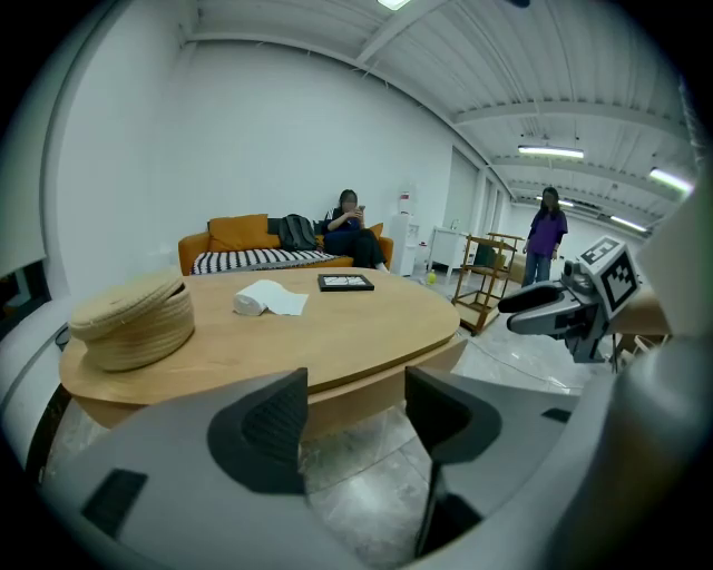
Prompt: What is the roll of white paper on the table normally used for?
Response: It is normally used for wiping or cleaning up.

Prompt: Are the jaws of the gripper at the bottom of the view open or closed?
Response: They are open.

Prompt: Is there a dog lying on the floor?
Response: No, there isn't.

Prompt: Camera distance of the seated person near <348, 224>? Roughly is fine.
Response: approx. 1.7 meters

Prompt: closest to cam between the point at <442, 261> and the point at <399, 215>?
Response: the point at <399, 215>

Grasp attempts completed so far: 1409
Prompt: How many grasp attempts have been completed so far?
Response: So far, 1409 grasp attempts have been completed.

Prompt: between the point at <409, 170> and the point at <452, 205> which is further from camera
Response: the point at <452, 205>

